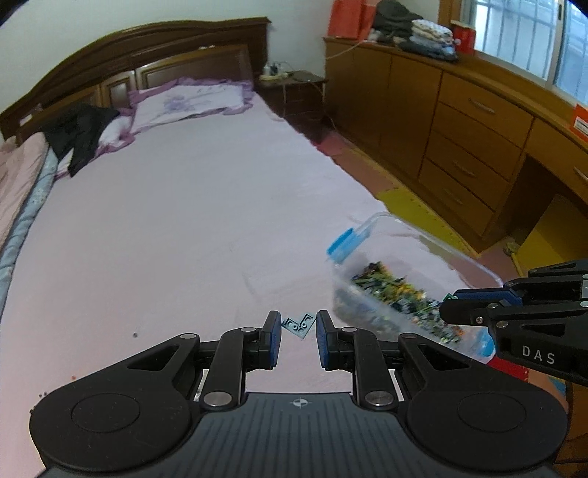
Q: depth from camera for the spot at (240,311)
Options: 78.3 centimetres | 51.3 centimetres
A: 51.3 centimetres
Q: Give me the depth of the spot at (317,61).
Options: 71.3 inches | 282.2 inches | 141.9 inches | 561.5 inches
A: 71.3 inches
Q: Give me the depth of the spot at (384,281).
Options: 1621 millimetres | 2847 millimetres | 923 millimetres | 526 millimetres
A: 526 millimetres
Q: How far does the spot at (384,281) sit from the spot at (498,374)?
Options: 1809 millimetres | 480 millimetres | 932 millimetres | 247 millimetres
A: 480 millimetres
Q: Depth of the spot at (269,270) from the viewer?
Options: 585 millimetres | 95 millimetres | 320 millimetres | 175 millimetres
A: 585 millimetres
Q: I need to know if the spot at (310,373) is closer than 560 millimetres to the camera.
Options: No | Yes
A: Yes
